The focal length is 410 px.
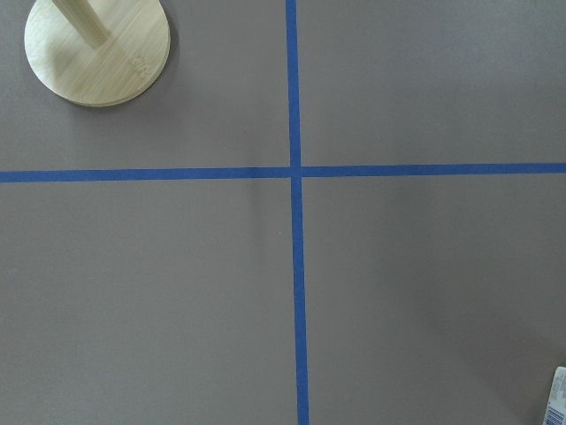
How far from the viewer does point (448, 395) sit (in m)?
0.373

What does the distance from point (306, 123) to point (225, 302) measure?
0.181m

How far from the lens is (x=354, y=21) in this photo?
39.6cm

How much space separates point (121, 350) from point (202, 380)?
76 mm

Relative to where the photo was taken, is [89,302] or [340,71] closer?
[89,302]

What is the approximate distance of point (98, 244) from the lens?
368 mm

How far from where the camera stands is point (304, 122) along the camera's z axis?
0.386 metres

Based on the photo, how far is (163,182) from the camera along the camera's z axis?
375mm

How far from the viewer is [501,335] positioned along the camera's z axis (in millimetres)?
380

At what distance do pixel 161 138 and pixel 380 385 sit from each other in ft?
0.984

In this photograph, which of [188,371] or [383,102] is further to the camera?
[383,102]

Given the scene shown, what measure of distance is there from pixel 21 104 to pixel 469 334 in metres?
0.461

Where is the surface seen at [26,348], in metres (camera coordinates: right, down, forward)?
(-0.224, 0.117, 0.358)

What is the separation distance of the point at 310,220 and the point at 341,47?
0.169 m

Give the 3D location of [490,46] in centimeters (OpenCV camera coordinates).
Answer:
(20.2, -16.5, 40.1)

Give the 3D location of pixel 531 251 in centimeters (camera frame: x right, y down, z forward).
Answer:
(23.3, 3.4, 38.7)

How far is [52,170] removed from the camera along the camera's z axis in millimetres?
371

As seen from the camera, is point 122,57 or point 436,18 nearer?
point 122,57

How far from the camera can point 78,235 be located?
1.207ft

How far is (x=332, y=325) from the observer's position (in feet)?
1.223

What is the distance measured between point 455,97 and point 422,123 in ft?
0.139
